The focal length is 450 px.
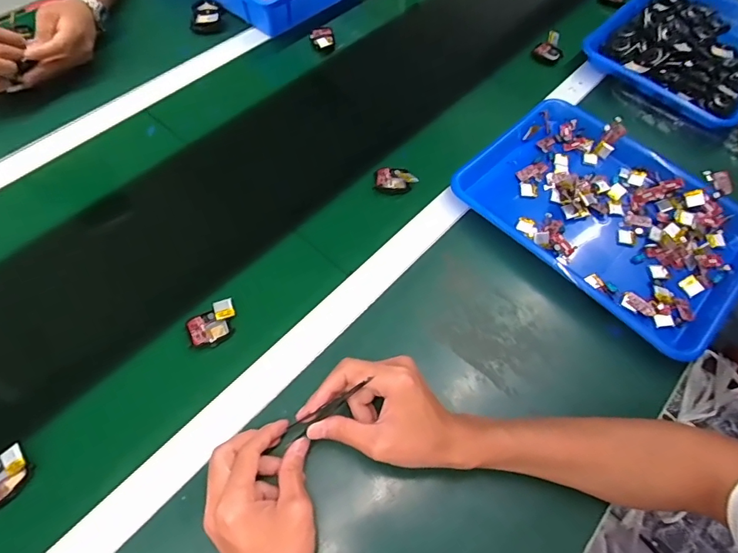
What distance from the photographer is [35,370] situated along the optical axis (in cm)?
78.2

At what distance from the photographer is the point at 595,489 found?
1.274 ft

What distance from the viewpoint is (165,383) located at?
0.467m

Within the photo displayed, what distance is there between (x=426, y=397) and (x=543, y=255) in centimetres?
23.5

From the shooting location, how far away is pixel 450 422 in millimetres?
387

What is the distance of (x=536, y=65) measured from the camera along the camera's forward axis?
0.718 m

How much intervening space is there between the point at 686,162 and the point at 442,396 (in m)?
0.577

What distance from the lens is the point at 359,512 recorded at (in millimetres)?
401

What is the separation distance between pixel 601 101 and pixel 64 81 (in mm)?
833

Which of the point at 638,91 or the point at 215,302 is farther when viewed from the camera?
the point at 638,91

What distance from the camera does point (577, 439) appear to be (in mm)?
376

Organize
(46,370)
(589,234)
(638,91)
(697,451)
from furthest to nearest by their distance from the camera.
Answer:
(46,370) > (638,91) > (589,234) > (697,451)

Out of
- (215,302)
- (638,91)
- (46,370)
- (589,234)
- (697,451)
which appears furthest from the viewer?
(46,370)

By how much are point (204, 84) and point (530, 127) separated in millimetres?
483

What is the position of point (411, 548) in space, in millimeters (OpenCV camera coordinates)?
(37, 233, 389)

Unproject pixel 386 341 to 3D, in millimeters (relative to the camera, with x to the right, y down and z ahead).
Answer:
(20, 70, 486)

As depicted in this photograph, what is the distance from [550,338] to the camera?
493 millimetres

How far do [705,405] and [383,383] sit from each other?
65.4 cm

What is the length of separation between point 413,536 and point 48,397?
2.331ft

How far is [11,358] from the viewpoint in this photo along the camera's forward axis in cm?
75.9

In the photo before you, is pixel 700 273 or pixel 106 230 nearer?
pixel 700 273

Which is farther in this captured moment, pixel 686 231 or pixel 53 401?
pixel 53 401

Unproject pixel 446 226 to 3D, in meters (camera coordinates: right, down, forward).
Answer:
(0.099, -0.063, 0.571)
